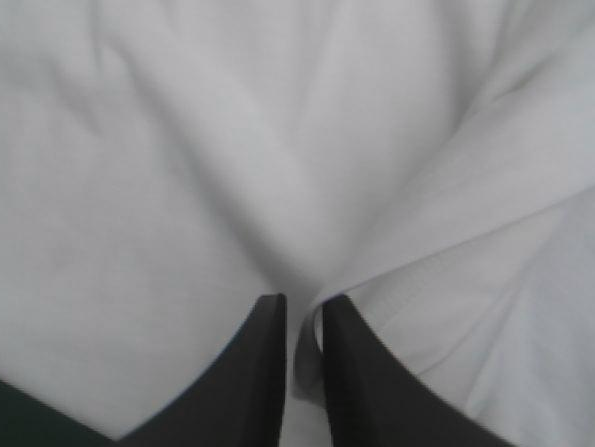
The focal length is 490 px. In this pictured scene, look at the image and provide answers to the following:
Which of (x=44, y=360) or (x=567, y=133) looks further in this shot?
(x=44, y=360)

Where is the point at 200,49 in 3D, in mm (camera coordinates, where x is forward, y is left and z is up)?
(193, 38, 69)

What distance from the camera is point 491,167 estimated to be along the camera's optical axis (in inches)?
6.34

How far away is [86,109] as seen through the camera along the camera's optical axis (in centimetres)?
20.6

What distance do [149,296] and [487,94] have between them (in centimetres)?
15.0

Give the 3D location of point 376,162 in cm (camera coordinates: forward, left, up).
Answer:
(18.0, -2.9, 2.2)

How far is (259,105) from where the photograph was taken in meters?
0.19

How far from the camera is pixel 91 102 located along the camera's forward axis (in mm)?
205

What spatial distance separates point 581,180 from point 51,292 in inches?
8.17

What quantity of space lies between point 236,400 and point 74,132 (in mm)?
169

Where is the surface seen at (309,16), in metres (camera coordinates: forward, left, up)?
(0.183, -0.005, 0.078)

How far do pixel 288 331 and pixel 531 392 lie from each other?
0.09 metres

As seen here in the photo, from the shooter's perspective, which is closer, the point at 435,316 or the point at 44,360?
the point at 435,316

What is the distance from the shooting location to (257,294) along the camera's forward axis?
0.20 metres

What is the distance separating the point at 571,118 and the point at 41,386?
0.23m

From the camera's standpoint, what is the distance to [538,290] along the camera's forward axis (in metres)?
0.17

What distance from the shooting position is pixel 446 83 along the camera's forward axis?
0.569 feet

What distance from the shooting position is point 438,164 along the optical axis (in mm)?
167

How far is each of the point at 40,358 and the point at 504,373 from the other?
18.6cm

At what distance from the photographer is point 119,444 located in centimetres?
6.4
